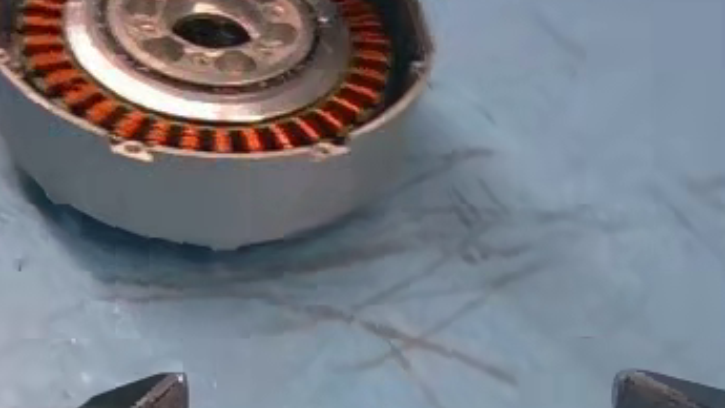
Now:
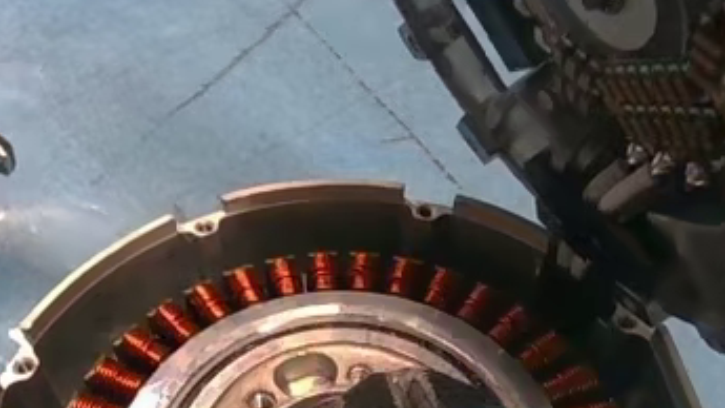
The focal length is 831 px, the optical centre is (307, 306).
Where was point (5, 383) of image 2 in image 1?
out of view
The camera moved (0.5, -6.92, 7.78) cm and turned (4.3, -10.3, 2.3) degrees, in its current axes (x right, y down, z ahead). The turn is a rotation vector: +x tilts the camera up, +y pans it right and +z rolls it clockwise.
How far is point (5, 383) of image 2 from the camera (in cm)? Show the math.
In image 1: out of view, so can't triangulate
Estimated depth ≈ 10.9 cm
